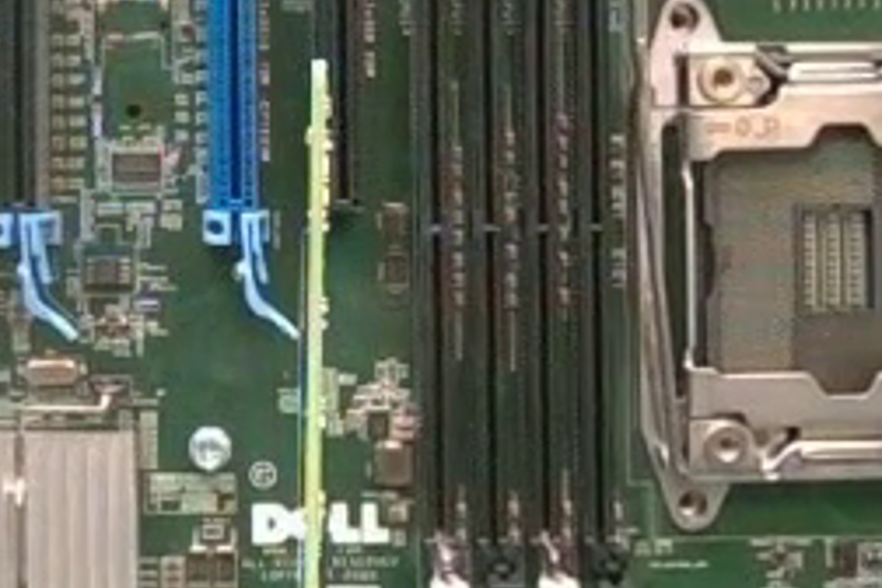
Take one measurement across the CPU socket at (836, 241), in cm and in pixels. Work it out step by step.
True size ≈ 8.4 cm
Opposite edges: (834, 45), (840, 482)
Apparent size = √((840 − 834)² + (482 − 45)²) = 437 px
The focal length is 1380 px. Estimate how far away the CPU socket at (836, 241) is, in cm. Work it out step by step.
Depth = focal length × true size ÷ apparent size = 1380 × 8.4 ÷ 437 = 26.5 cm
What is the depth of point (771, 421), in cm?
26.2
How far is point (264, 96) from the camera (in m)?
0.269
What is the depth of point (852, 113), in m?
0.261
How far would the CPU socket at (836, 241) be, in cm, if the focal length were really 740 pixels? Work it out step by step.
Depth = focal length × true size ÷ apparent size = 740 × 8.4 ÷ 437 = 14.2 cm
